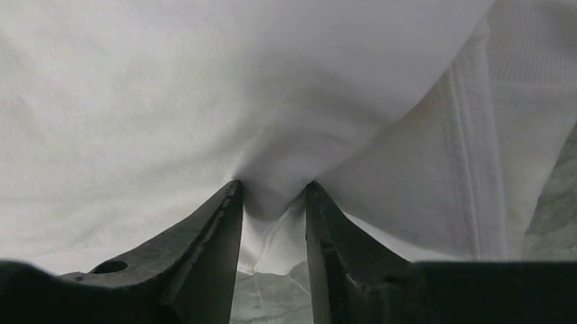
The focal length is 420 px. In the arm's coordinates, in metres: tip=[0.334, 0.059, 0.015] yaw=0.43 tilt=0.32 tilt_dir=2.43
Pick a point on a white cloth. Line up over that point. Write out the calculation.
White cloth: pixel (150, 46)
Spot straight below the gripper: (273, 191)
Gap right in the picture ≈ -0.033 m
Gap up in the picture ≈ 0.056 m
Picture right, in the arm's axes = (cos(yaw), sin(yaw)) = (cos(0.43), sin(0.43)) = (0.909, 0.417)
Picture up, in the arm's axes = (-sin(yaw), cos(yaw)) = (-0.417, 0.909)
Move = gap right × picture right + gap up × picture up = -0.033 × (0.909, 0.417) + 0.056 × (-0.417, 0.909) = (-0.053, 0.037) m
Goal = tip + move = (0.334, 0.059) + (-0.053, 0.037) = (0.281, 0.096) m
Distance to move = √((-0.053)² + 0.037²) = 0.065 m
Lined up before the move (within 0.02 m)? 0.065 ≥ 0.02, so no
